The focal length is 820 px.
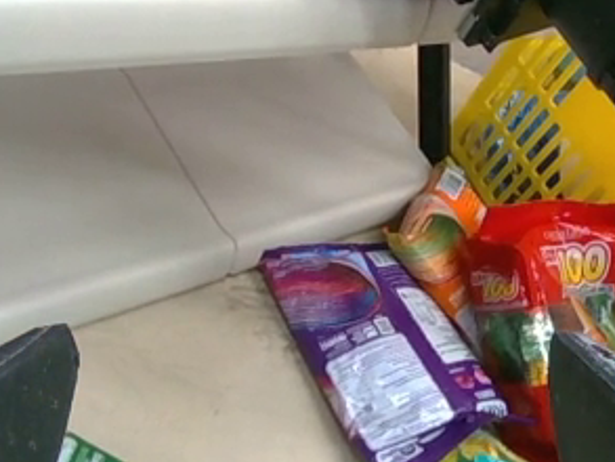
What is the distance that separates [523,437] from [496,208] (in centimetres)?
15.3

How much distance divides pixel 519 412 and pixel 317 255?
0.553 feet

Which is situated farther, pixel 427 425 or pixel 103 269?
pixel 427 425

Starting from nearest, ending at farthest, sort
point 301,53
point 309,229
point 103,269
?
1. point 301,53
2. point 103,269
3. point 309,229

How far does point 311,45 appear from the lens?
1.037ft

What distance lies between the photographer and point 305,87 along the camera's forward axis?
630mm

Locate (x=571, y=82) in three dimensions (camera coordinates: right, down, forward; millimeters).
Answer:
(203, -113, 614)

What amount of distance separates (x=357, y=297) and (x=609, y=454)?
405 millimetres

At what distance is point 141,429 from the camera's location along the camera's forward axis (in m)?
0.426

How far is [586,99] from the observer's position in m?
0.606

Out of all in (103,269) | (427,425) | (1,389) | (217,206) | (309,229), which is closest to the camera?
(1,389)

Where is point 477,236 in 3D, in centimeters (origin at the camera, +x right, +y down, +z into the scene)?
(11.6, 0.3, 55.2)

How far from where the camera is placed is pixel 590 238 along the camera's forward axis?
572 millimetres

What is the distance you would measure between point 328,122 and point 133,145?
172 mm

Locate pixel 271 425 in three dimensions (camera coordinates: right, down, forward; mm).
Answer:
(-20, 110, 468)

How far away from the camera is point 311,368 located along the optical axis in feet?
1.627

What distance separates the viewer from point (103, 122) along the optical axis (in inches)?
19.68

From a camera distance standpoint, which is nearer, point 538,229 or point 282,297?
point 282,297

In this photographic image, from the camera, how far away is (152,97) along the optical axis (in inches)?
21.05

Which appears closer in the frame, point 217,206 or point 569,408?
point 569,408

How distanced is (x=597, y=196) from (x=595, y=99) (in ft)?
0.240

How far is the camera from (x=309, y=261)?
1.728 feet

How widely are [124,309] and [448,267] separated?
0.741 feet
